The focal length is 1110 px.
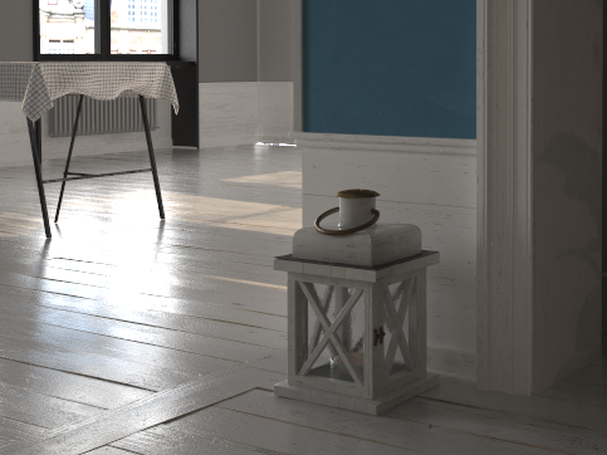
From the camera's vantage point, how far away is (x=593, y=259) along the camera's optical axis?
9.44 feet

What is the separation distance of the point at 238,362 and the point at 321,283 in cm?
50

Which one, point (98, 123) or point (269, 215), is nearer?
point (269, 215)

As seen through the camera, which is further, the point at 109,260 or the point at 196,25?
the point at 196,25

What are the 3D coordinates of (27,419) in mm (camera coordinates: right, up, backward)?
(-603, -414, -2549)

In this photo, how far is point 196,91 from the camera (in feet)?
33.0

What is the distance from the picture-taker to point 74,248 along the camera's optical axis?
189 inches

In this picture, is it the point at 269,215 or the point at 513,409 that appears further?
the point at 269,215

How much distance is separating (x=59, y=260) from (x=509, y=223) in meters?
2.41

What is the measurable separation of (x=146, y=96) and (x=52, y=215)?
825 millimetres

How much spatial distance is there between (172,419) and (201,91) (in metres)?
7.85

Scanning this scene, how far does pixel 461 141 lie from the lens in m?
2.65

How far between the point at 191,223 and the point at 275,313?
6.72 ft

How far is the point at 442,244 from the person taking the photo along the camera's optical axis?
2.75 meters

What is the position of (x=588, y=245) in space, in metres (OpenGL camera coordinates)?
(0.73, -0.05, -2.85)

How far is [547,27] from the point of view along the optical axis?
8.41 ft

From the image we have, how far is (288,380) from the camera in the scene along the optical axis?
268 cm

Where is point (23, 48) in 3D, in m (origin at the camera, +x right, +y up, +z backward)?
(-2.14, 1.37, -8.55)

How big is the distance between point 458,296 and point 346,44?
70cm

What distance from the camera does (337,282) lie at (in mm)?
2557

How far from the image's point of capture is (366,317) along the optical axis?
252 centimetres

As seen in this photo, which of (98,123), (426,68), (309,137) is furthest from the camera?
(98,123)

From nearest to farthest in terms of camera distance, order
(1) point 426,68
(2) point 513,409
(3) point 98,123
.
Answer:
(2) point 513,409 → (1) point 426,68 → (3) point 98,123
